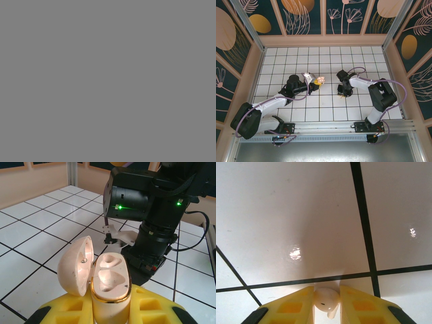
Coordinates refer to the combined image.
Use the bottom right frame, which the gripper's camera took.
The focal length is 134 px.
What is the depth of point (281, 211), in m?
0.071
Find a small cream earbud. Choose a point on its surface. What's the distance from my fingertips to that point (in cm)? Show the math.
Where the fingertips would meet: at (326, 293), depth ≈ 9.3 cm
Small cream earbud: at (324, 299), depth ≈ 8.7 cm
Forward = object depth - fingertip depth = 8.7 - 9.3 = -0.6 cm
Right of the fingertips ≈ -0.1 cm
Down from the fingertips ≈ 0.2 cm
Total distance = sqrt(forward^2 + right^2 + down^2) = sqrt((-0.6)^2 + (-0.1)^2 + 0.2^2) = 0.6 cm
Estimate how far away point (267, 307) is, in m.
0.065
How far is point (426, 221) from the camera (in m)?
0.062
